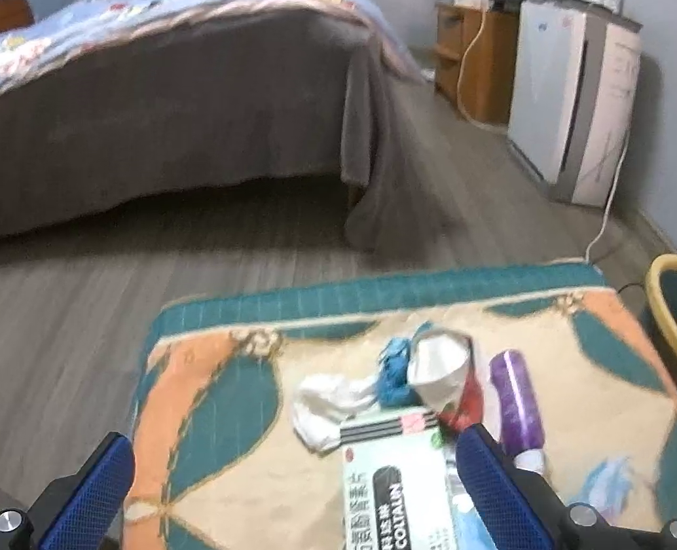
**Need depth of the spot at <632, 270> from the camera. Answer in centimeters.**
Roughly 82.2 cm from the viewpoint.

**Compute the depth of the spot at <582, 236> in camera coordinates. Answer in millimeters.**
Roughly 922 mm.

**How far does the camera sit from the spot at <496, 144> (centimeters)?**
136.2 cm, roughly.

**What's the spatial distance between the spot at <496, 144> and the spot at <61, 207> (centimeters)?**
About 140.9 cm.

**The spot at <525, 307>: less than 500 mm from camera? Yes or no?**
yes

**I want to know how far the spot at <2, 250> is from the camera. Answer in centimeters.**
Looks like 89.5 cm.

